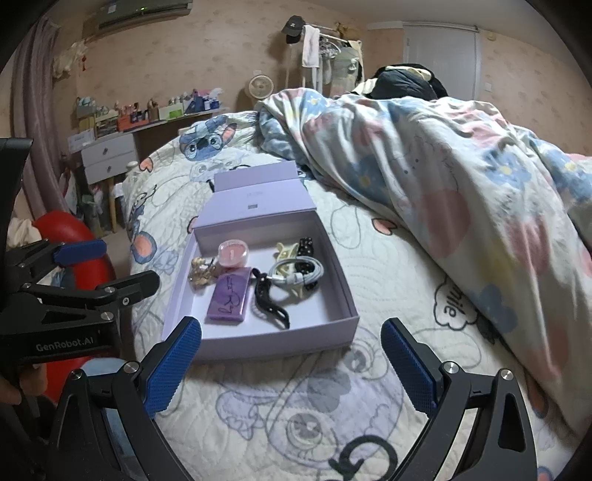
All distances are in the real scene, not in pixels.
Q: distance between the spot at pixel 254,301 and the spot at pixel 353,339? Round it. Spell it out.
fifteen centimetres
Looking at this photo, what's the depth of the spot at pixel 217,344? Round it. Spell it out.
twenty-two centimetres
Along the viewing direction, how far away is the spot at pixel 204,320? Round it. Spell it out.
twenty-nine centimetres
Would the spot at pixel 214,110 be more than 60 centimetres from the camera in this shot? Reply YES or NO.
YES
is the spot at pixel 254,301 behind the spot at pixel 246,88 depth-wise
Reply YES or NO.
NO
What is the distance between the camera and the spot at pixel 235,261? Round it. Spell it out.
thirty-four centimetres
